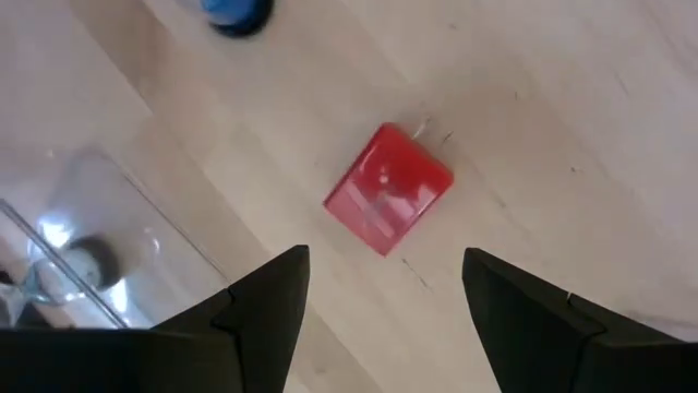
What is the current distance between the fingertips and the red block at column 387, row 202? 7.3 cm
